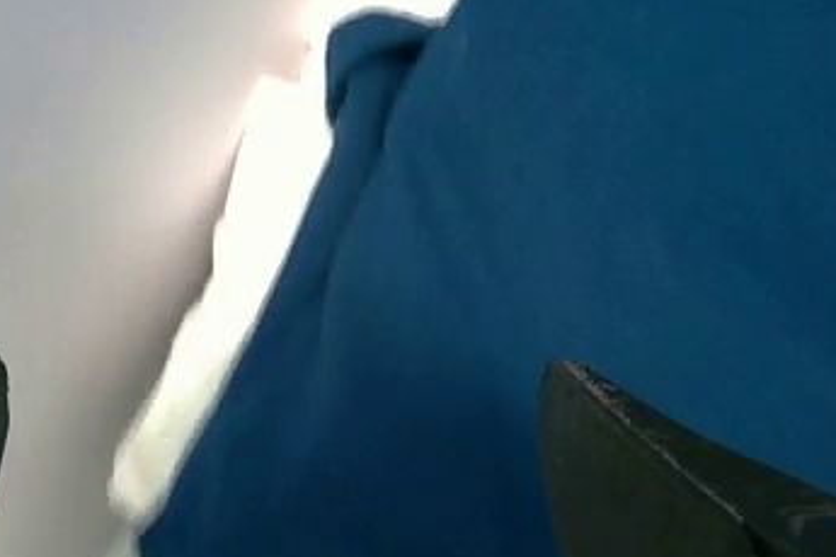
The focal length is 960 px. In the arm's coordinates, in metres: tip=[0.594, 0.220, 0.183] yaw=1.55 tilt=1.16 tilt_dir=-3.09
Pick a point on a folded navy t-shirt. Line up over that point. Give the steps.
Folded navy t-shirt: pixel (757, 291)
Spot straight below the gripper: (334, 428)
Gap right in the image ≈ 0.096 m
Gap up in the image ≈ 0.031 m
Image right, in the arm's axes = (cos(yaw), sin(yaw)) = (cos(1.55), sin(1.55)) = (0.021, 1.000)
Image up, in the arm's axes = (-sin(yaw), cos(yaw)) = (-1.000, 0.021)
Move = gap right * image right + gap up * image up = 0.096 * (0.021, 1.000) + 0.031 * (-1.000, 0.021) = (-0.029, 0.097) m
Goal = tip + move = (0.594, 0.220) + (-0.029, 0.097) = (0.565, 0.317) m
Distance to move = sqrt((-0.029)^2 + 0.097^2) = 0.101 m
Lined up already (within 0.02 m)? 0.101 >= 0.02, so no
